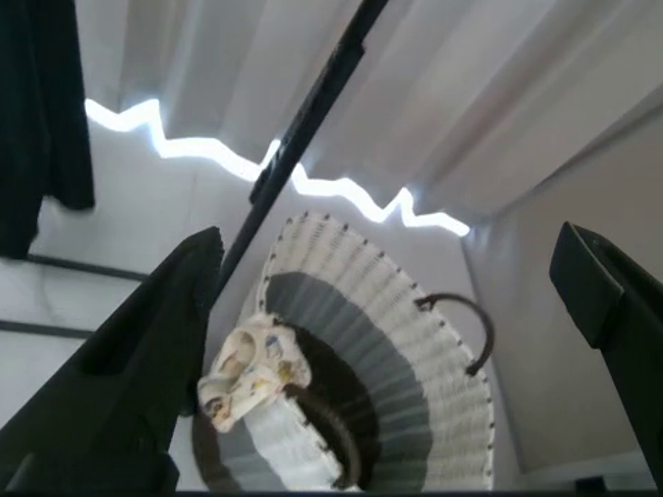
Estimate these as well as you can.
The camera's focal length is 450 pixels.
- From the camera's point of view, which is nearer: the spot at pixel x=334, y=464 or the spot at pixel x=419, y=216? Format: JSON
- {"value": "spot at pixel x=334, y=464"}
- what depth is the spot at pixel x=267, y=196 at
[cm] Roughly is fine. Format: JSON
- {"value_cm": 65}
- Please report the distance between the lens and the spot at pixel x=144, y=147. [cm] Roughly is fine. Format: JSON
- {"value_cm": 113}
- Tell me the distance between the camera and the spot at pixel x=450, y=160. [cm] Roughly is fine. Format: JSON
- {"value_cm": 128}
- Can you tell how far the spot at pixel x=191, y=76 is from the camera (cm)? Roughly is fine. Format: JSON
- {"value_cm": 105}
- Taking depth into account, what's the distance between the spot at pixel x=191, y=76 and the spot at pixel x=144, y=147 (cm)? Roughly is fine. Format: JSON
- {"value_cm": 22}
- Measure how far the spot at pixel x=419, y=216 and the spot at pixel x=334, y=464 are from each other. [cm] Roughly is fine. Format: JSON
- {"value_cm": 108}
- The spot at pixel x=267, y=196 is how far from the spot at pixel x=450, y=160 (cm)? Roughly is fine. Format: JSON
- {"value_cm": 79}
